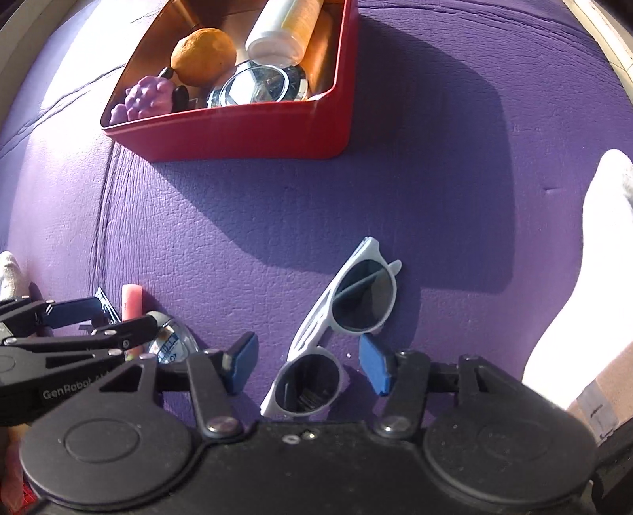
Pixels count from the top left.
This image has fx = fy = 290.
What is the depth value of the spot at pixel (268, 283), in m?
0.187
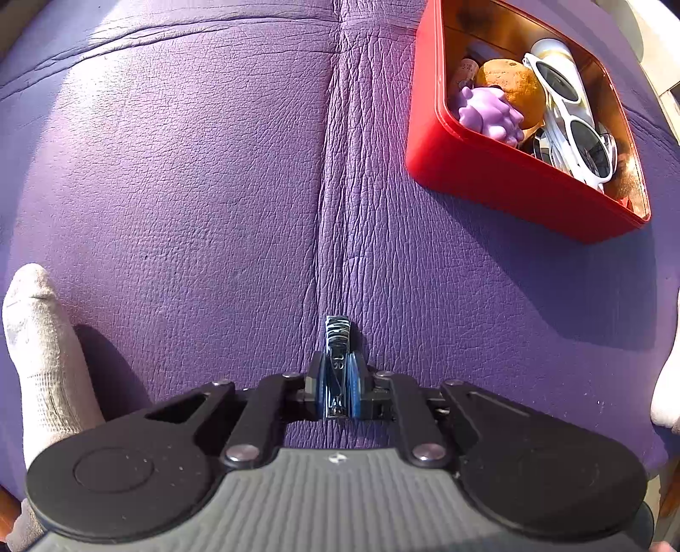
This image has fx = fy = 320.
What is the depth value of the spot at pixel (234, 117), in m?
0.192
